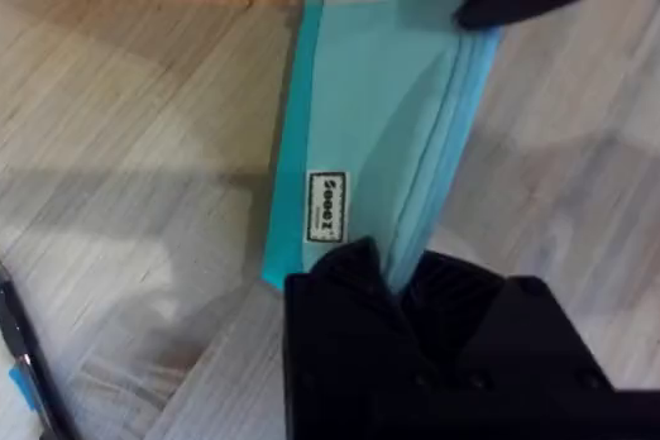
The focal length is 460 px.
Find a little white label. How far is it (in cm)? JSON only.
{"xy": [326, 206], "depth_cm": 20.5}
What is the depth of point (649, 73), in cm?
34.4
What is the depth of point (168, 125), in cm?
23.9
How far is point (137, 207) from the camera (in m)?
0.232
